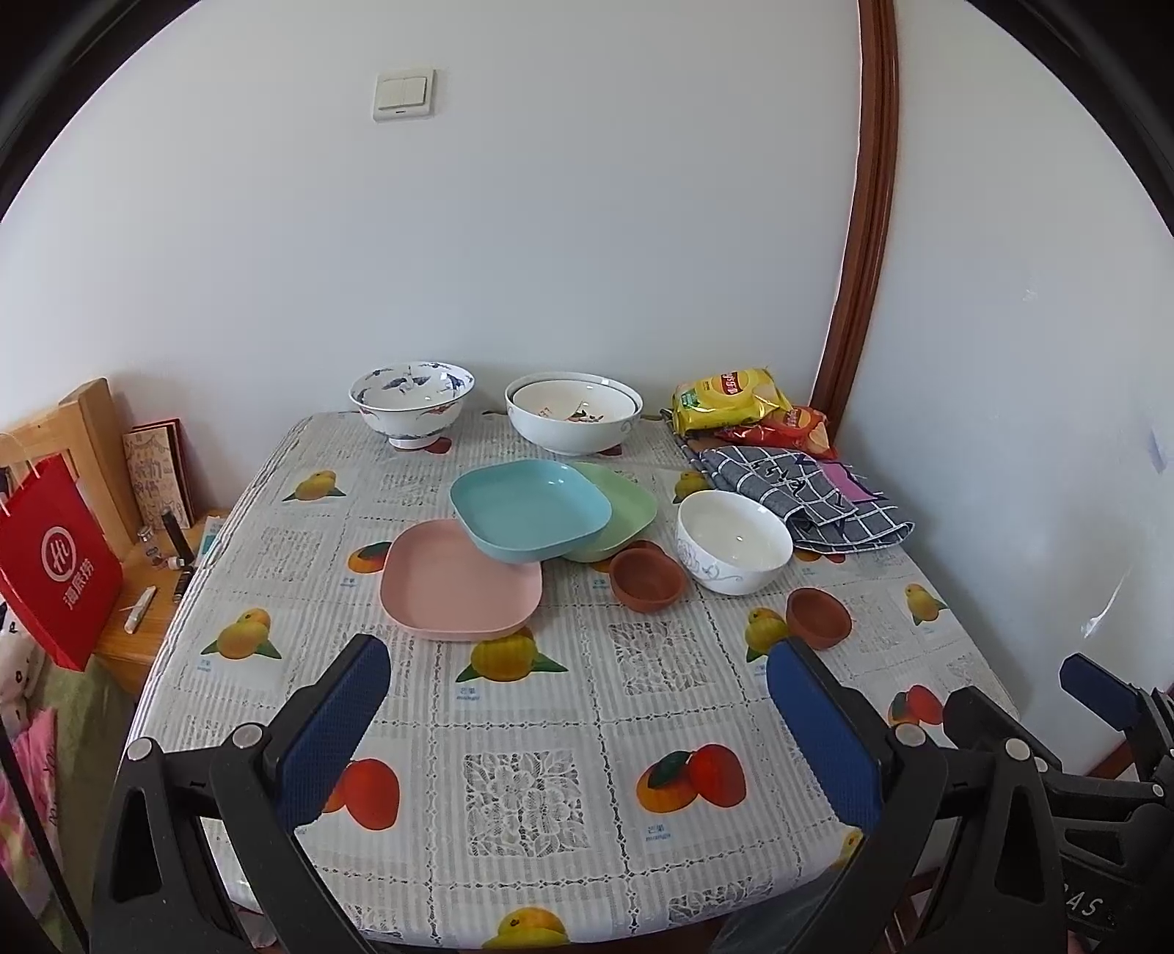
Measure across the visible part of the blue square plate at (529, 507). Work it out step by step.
Actual size: about 14.2 cm
Opposite edges: (461, 524), (604, 495)
Size in pixels = sqrt((604 - 461)^2 + (524 - 495)^2) = 146 px
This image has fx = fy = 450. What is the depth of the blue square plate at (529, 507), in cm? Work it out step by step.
Distance = focal length * actual size / size in pixels = 450 * 14.2 / 146 = 43.8 cm
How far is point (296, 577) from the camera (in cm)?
38.3
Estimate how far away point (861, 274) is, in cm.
64.1
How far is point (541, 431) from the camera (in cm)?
57.1
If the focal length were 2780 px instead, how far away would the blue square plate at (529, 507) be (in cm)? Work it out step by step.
Distance = focal length * actual size / size in pixels = 2780 * 14.2 / 146 = 270.4 cm
